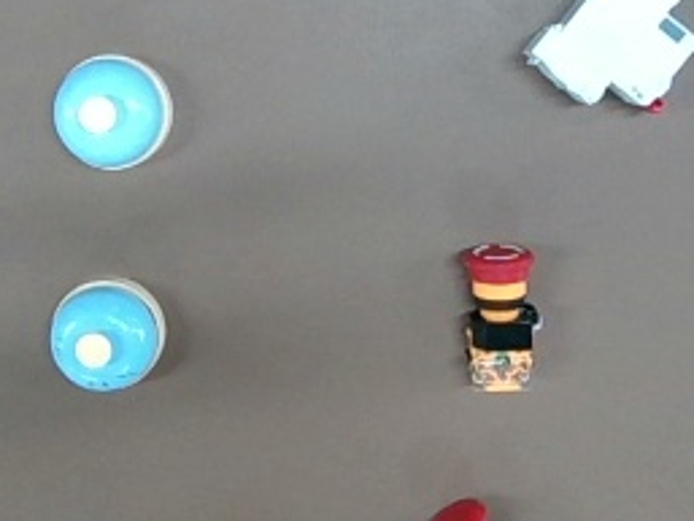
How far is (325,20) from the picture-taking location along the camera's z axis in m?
0.572

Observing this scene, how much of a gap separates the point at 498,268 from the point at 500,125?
0.080 m

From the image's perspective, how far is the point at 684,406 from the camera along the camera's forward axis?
610 millimetres

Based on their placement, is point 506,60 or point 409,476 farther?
point 409,476

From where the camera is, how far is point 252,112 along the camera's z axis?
0.583 m

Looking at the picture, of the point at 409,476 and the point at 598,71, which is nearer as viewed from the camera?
the point at 598,71

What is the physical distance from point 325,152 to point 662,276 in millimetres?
203

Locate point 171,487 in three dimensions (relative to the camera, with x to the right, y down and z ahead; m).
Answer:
(-0.104, 0.134, 0.627)

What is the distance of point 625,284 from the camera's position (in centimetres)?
59.7

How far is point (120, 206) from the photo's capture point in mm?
595

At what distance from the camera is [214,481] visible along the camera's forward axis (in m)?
0.625

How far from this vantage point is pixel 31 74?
0.581 m

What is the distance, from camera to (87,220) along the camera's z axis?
59.7cm

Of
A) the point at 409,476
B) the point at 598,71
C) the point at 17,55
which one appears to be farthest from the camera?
the point at 409,476

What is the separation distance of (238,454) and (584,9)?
319 mm

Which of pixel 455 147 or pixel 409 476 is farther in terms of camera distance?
pixel 409 476

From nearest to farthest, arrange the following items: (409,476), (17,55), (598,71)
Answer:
1. (598,71)
2. (17,55)
3. (409,476)

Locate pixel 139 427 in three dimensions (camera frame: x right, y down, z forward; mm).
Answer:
(-123, 98, 620)

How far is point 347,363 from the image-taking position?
610 millimetres

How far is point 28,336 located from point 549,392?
0.998ft

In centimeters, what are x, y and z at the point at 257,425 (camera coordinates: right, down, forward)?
(-5.2, 9.5, 61.8)

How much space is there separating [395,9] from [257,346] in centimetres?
20.7

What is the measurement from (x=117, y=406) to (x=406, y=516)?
0.182 meters
